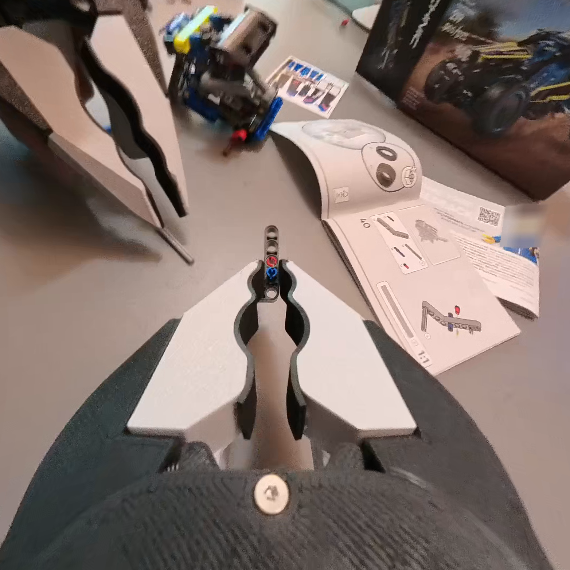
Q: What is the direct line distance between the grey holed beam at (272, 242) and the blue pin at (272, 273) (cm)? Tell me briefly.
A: My estimate is 1.7 cm.
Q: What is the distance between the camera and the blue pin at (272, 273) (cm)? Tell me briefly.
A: It's about 14.4 cm away.
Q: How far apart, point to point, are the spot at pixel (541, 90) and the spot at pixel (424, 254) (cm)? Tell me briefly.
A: Best guess: 19.0 cm.
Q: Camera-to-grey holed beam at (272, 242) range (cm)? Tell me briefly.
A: Maybe 15.0 cm.
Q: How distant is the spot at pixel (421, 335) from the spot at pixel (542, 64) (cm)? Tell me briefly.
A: 26.1 cm
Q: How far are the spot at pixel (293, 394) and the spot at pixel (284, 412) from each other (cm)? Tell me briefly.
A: ~9.7 cm
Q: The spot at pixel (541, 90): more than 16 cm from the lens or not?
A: Yep.
